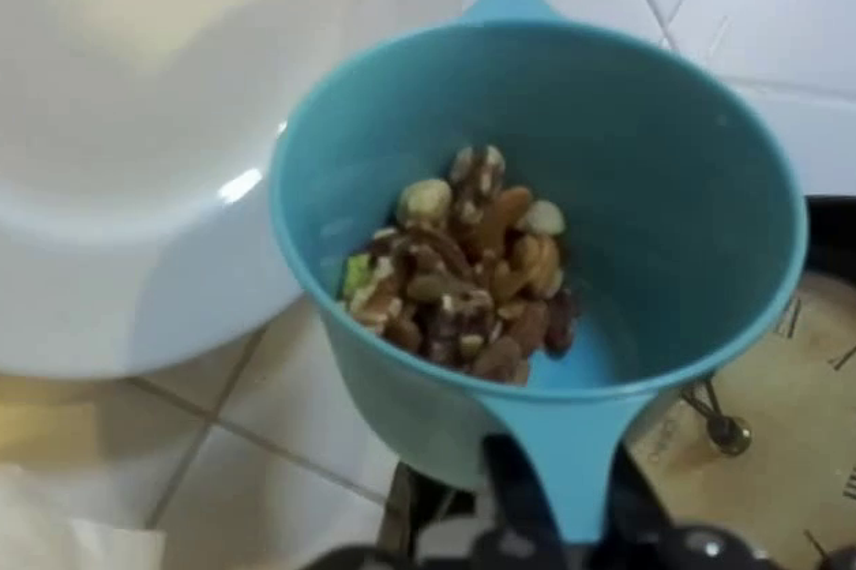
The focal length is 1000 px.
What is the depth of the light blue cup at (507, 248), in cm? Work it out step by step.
True span ~ 9.4 cm
Edges: (367, 422), (668, 52)
Apparent span = sqrt((668 - 367)**2 + (422 - 52)**2) = 477 px
Depth = focal length * true span / apparent span = 1000 * 9.4 / 477 = 19.7 cm
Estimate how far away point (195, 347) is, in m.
0.273
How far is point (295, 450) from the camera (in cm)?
35.8
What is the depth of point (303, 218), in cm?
18.9
